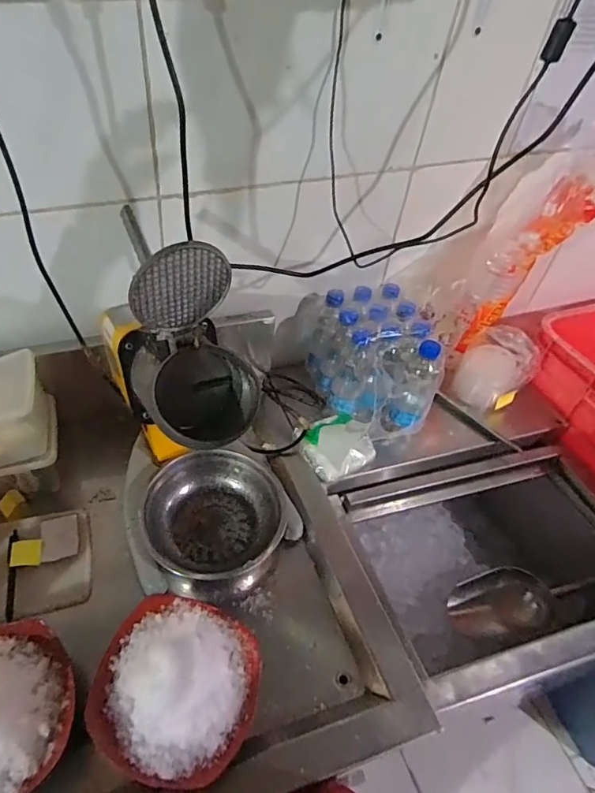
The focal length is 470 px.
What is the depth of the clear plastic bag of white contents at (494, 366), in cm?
85.1
